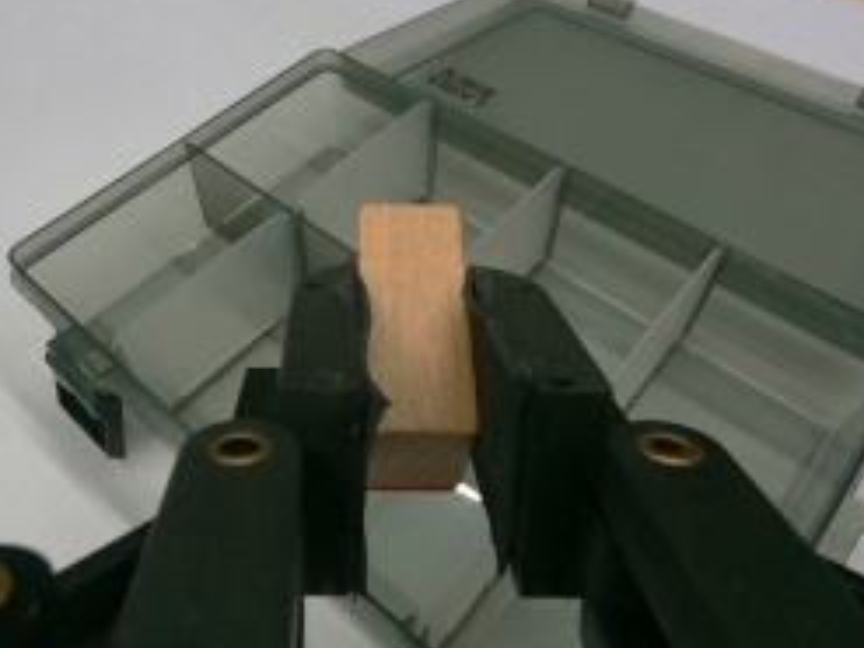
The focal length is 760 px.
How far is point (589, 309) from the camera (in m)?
0.23
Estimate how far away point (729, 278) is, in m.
0.20
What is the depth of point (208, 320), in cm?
21.1
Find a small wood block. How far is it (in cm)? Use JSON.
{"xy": [418, 359], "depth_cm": 8.8}
